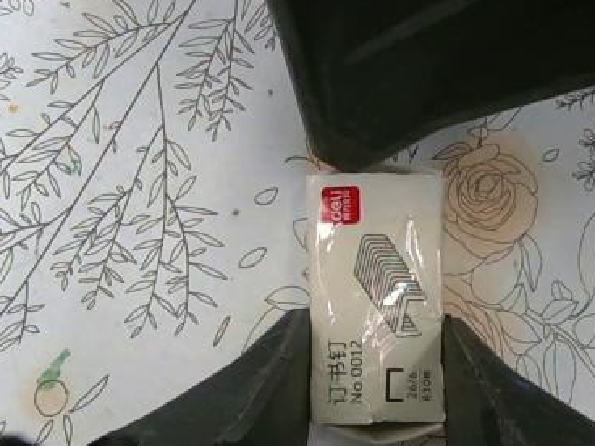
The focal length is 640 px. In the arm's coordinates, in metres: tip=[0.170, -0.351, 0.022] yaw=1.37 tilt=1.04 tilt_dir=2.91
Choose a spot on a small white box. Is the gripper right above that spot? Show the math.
Small white box: pixel (375, 223)
Going straight down, the gripper lands at: (377, 329)
Offset right in the image ≈ -0.001 m
Offset up in the image ≈ 0.022 m
Image right, in the arm's axes = (cos(yaw), sin(yaw)) = (cos(1.37), sin(1.37)) = (0.199, 0.980)
Image up, in the arm's axes = (-sin(yaw), cos(yaw)) = (-0.980, 0.199)
Move = offset right × image right + offset up × image up = -0.001 × (0.199, 0.980) + 0.022 × (-0.980, 0.199) = (-0.022, 0.003) m
Target = tip + move = (0.170, -0.351) + (-0.022, 0.003) = (0.148, -0.348) m
Distance to move = √((-0.022)² + 0.003²) = 0.022 m
Lined up (within 0.02 m)? 0.022 ≥ 0.02, so no
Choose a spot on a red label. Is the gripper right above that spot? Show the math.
Red label: pixel (340, 202)
Going straight down, the gripper lands at: (377, 329)
Offset right in the image ≈ -0.010 m
Offset up in the image ≈ 0.027 m
Image right, in the arm's axes = (cos(yaw), sin(yaw)) = (cos(1.37), sin(1.37)) = (0.199, 0.980)
Image up, in the arm's axes = (-sin(yaw), cos(yaw)) = (-0.980, 0.199)
Move = offset right × image right + offset up × image up = -0.010 × (0.199, 0.980) + 0.027 × (-0.980, 0.199) = (-0.028, -0.004) m
Target = tip + move = (0.170, -0.351) + (-0.028, -0.004) = (0.142, -0.355) m
Distance to move = √((-0.028)² + (-0.004)²) = 0.028 m
Lined up (within 0.02 m)? 0.028 ≥ 0.02, so no
